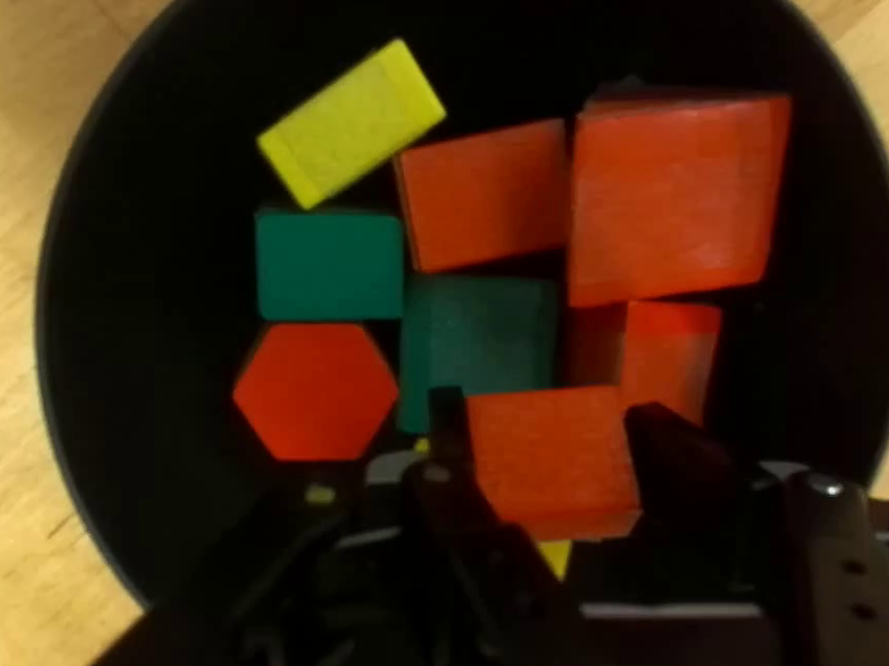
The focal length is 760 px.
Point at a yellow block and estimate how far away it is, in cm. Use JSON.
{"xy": [354, 122], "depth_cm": 15.9}
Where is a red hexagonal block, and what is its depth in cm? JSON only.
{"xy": [316, 393], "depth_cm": 18.0}
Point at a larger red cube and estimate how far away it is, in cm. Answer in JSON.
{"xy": [675, 197], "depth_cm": 15.8}
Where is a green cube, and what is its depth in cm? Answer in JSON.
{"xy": [482, 333], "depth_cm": 18.2}
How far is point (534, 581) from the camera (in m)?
0.092
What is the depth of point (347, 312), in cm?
17.5
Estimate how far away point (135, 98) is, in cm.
14.2
